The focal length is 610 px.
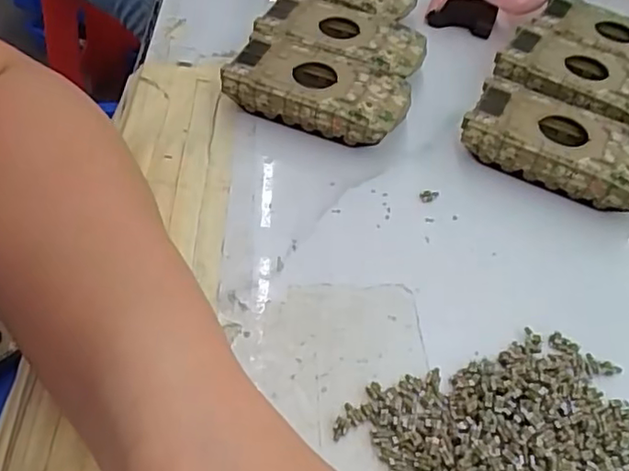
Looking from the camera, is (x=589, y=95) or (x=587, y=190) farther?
(x=589, y=95)

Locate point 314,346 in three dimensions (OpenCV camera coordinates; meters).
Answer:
(0.000, 0.045, 0.252)

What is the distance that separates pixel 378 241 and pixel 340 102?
0.251 ft

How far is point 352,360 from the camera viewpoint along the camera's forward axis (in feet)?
0.821

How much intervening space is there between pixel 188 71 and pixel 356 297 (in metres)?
0.180

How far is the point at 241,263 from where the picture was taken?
0.274 metres

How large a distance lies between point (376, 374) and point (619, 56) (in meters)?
0.251

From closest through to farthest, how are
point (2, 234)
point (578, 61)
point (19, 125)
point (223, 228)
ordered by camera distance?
point (2, 234)
point (19, 125)
point (223, 228)
point (578, 61)

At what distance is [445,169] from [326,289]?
0.329 feet

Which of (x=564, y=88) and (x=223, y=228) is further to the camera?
(x=564, y=88)

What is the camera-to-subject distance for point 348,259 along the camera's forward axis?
0.928 ft

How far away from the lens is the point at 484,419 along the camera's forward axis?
0.767 feet

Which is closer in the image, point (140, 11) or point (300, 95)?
point (300, 95)

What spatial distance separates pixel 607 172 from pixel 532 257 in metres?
0.056

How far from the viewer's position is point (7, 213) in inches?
8.20

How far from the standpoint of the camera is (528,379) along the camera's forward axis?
244 mm

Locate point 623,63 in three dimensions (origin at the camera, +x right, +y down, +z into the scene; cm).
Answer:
(17.9, -10.0, 35.8)

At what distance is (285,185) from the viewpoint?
308 millimetres

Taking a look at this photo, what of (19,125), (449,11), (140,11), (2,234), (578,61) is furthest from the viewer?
(140,11)

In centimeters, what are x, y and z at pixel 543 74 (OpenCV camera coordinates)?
(12.8, -9.1, 34.6)

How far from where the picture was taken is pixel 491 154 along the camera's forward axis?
31.9 centimetres

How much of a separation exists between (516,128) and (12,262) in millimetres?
241

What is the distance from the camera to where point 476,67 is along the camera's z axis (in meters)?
0.399
